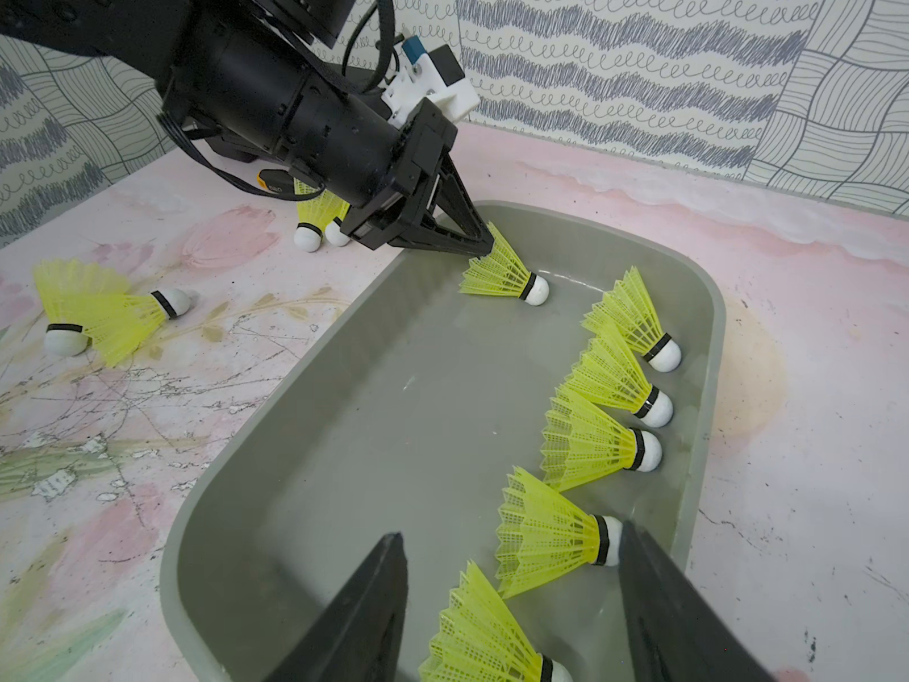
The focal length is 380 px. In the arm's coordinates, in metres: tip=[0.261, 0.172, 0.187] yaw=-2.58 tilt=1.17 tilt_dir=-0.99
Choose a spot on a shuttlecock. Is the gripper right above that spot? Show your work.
Shuttlecock: at (478, 647)
Where the gripper would land: (517, 619)
Error right in the picture ~ -0.018 m
Error up in the picture ~ -0.012 m
Picture right, in the arm's axes = (cos(yaw), sin(yaw)) = (cos(-2.58), sin(-2.58)) = (-0.846, -0.533)
Picture up, in the arm's axes = (-sin(yaw), cos(yaw)) = (0.533, -0.846)
Move = error right * picture right + error up * picture up = -0.018 * (-0.846, -0.533) + (-0.012) * (0.533, -0.846) = (0.009, 0.020) m
New position = tip + move = (0.261, 0.172) + (0.009, 0.020) = (0.270, 0.192) m
Length of the move = sqrt(0.009**2 + 0.020**2) = 0.022 m
Lined up (within 0.02 m)? 0.022 >= 0.02, so no
